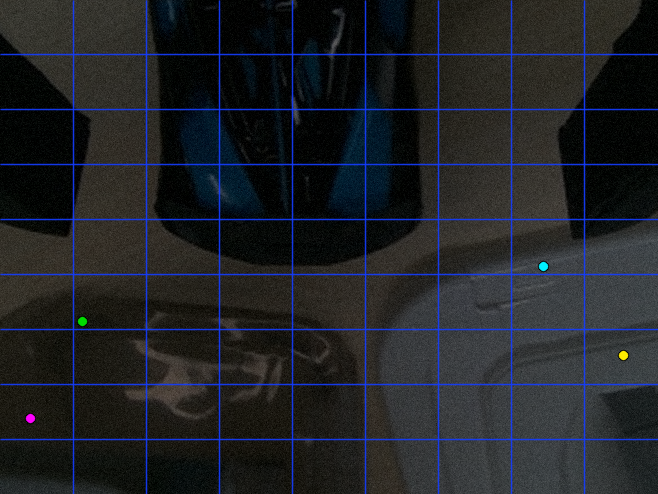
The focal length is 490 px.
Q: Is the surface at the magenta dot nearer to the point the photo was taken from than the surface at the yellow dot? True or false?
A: False
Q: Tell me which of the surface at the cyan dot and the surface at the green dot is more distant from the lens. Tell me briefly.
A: That's the surface at the green dot.
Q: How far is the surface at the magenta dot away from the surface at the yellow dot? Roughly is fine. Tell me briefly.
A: Best guess: 23 centimeters.
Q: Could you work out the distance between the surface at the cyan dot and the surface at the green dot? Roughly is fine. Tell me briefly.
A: About 17 centimeters, straight-line.
